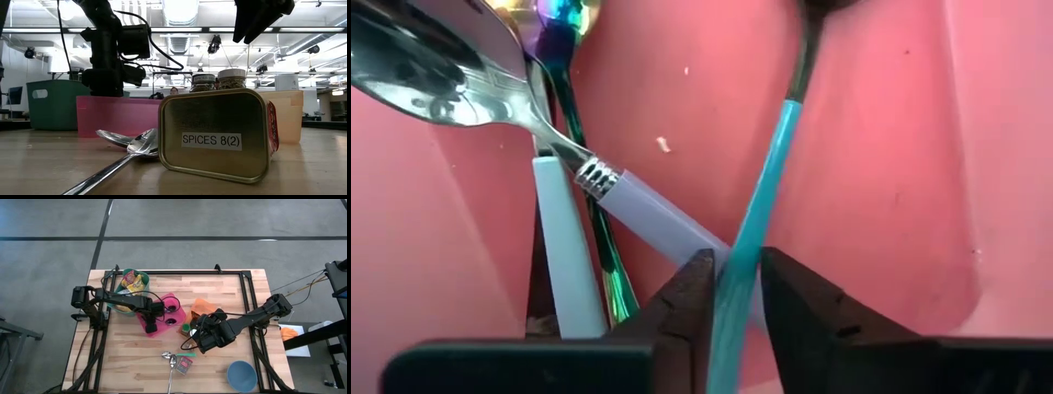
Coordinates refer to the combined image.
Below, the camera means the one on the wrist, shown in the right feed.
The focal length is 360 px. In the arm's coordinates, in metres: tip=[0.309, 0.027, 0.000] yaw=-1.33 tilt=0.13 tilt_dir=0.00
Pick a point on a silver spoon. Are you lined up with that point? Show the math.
Silver spoon: at (433, 62)
Where the gripper would land: (737, 259)
Gap right in the image ≈ -0.073 m
Gap up in the image ≈ 0.056 m
Image right, in the arm's axes = (cos(yaw), sin(yaw)) = (cos(-1.33), sin(-1.33)) = (0.238, -0.971)
Image up, in the arm's axes = (-sin(yaw), cos(yaw)) = (0.971, 0.238)
Move = gap right × image right + gap up × image up = -0.073 × (0.238, -0.971) + 0.056 × (0.971, 0.238) = (0.037, 0.084) m
Goal = tip + move = (0.309, 0.027) + (0.037, 0.084) = (0.346, 0.111) m
Length of the move = √(0.037² + 0.084²) = 0.092 m
Lined up (within 0.02 m)? 0.092 ≥ 0.02, so no
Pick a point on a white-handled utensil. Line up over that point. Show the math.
White-handled utensil: at (565, 279)
Where the gripper would land: (737, 259)
Gap right in the image ≈ -0.051 m
Gap up in the image ≈ -0.003 m
Image right, in the arm's axes = (cos(yaw), sin(yaw)) = (cos(-1.33), sin(-1.33)) = (0.238, -0.971)
Image up, in the arm's axes = (-sin(yaw), cos(yaw)) = (0.971, 0.238)
Move = gap right × image right + gap up × image up = -0.051 × (0.238, -0.971) + (-0.003) × (0.971, 0.238) = (-0.015, 0.049) m
Goal = tip + move = (0.309, 0.027) + (-0.015, 0.049) = (0.294, 0.076) m
Length of the move = √((-0.015)² + 0.049²) = 0.051 m
Lined up to begin with (within 0.02 m)? 0.051 ≥ 0.02, so no
